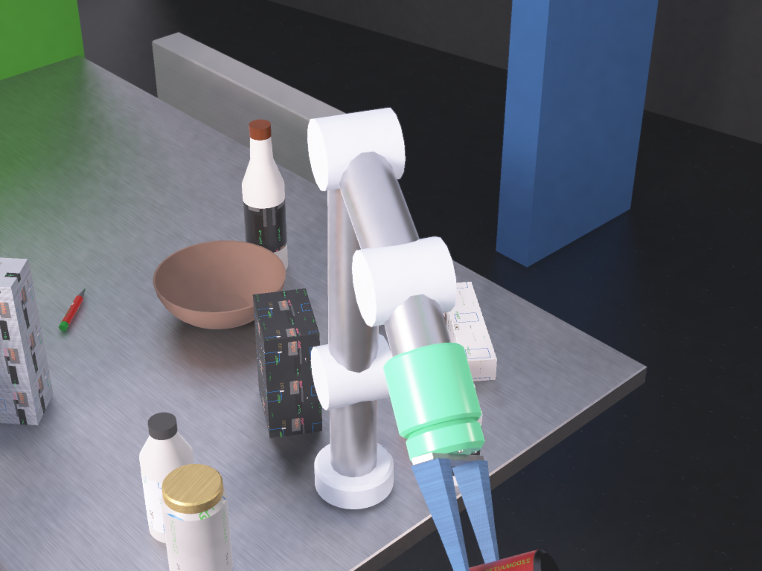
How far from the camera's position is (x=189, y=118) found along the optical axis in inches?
87.91

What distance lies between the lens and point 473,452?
1088 millimetres

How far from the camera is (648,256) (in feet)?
10.429

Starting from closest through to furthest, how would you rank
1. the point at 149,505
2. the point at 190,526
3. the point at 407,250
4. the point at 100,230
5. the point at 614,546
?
the point at 407,250
the point at 190,526
the point at 149,505
the point at 100,230
the point at 614,546

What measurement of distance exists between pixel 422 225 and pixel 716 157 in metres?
0.952

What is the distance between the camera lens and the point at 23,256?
1.853m

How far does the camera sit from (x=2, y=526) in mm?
1391

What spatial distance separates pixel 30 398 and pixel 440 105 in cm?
257.0

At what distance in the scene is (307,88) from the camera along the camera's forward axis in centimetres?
399.9

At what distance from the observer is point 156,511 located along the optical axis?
1346mm

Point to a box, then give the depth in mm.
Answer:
[286,362], 1456 mm

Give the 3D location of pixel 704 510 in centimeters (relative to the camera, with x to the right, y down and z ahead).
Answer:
(62.9, 43.8, 242.2)

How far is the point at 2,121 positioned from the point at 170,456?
3.677 ft

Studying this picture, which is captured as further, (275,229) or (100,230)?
(100,230)

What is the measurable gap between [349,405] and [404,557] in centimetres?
104.1

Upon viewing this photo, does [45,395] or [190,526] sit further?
[45,395]

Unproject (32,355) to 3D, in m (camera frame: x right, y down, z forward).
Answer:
(-0.420, 0.084, 1.499)

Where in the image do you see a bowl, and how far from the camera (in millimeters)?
(217,282), 1779 millimeters

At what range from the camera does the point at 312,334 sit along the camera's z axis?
1442 millimetres
